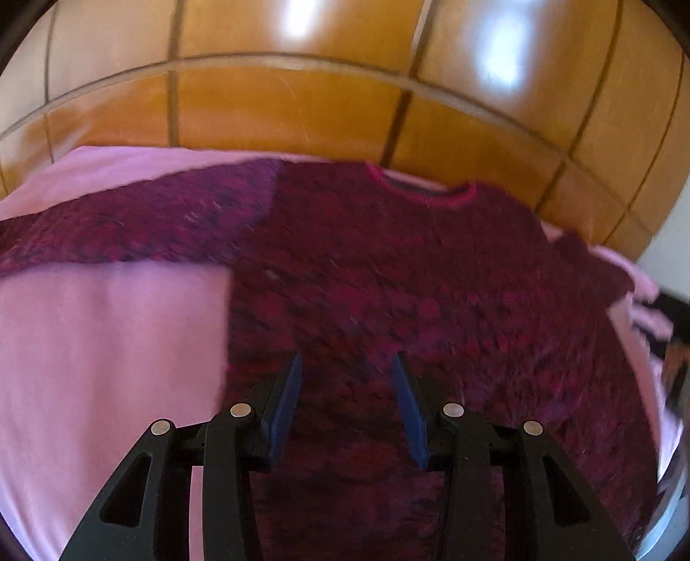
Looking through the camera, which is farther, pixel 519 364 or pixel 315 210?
pixel 315 210

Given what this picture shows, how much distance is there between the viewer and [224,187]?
218 mm

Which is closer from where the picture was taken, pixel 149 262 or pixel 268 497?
pixel 268 497

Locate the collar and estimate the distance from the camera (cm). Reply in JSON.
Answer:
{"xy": [427, 191], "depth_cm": 31.0}

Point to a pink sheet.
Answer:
(102, 349)

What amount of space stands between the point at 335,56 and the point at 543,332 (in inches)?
17.76

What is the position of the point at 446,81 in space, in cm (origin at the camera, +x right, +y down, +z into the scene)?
(17.1, -34.2, 35.3)

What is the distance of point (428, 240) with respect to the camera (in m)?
0.228

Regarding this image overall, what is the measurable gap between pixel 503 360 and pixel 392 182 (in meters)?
0.228

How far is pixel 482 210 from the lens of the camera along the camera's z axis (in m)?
0.302

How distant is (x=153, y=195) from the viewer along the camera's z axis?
19.5 centimetres

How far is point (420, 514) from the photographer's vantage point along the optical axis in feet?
0.278

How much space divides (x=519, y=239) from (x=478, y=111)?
0.950ft

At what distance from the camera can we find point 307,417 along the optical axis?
0.368 ft

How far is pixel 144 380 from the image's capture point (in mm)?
112

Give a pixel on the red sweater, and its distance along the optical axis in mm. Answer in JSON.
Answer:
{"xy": [391, 284], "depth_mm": 179}

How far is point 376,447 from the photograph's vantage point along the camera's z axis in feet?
0.348

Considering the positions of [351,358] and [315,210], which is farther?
[315,210]

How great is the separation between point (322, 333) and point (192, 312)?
3.20 inches

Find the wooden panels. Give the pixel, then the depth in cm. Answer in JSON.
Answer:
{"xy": [282, 105], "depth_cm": 36.9}

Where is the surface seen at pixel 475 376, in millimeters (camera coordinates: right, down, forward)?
(76, 56, 140)
